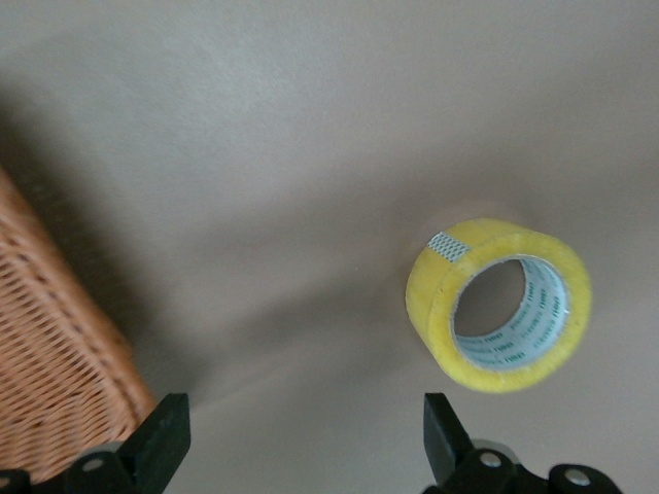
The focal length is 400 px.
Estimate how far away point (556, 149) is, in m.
0.271
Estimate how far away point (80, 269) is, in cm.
25.0
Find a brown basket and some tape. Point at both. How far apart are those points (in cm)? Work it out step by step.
Brown basket: at (74, 395), depth ≈ 26.9 cm
Tape: at (505, 360), depth ≈ 27.5 cm
Gap in the image plane ≈ 29.6 cm
Depth gap = 27.5 - 26.9 = 0.6 cm
Distance = √(gap in the image plane² + depth gap²) = √(29.6² + 0.6²) = 29.6 cm
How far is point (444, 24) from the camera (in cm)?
24.2
